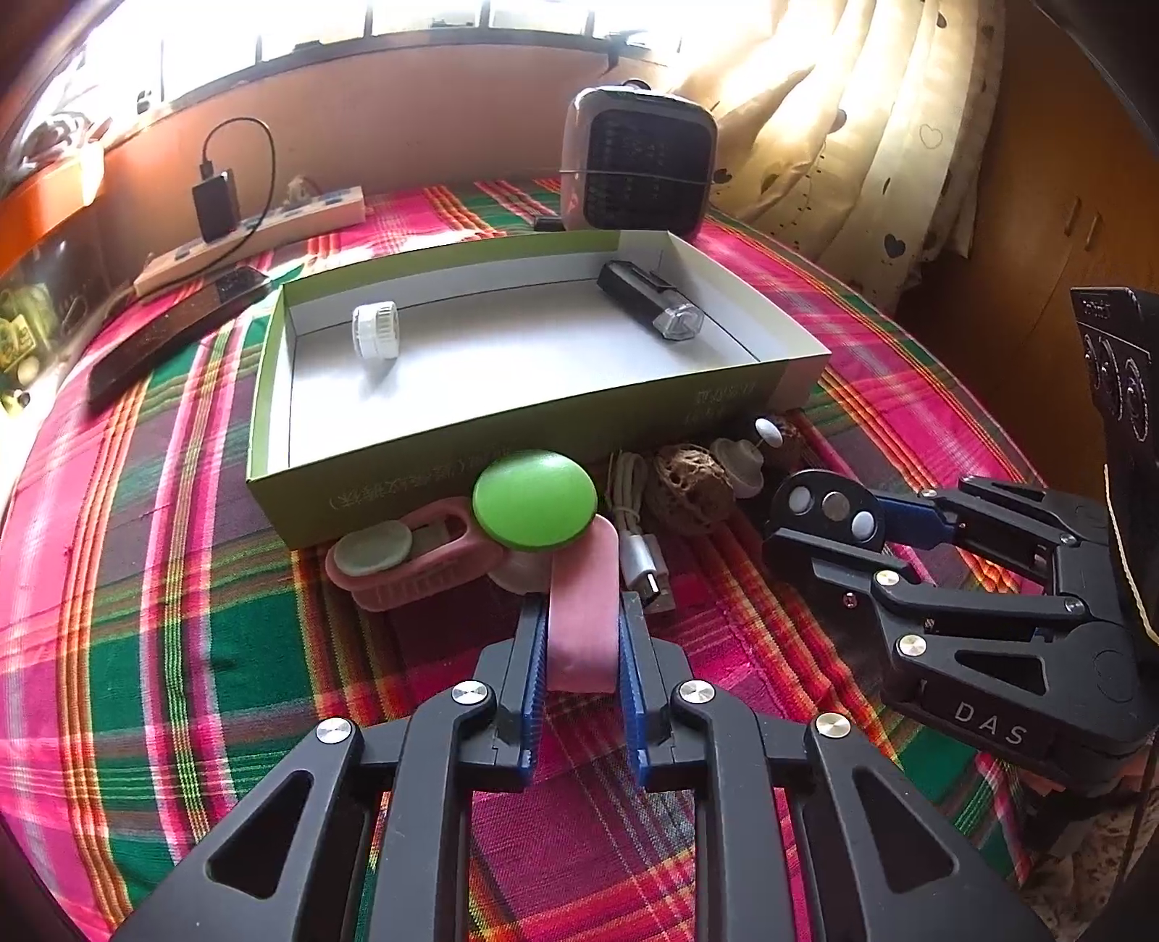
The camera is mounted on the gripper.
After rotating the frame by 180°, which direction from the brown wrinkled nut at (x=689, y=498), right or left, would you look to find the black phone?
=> right
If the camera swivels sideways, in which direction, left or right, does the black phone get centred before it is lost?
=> left
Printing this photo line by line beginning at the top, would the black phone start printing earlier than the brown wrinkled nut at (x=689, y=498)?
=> yes
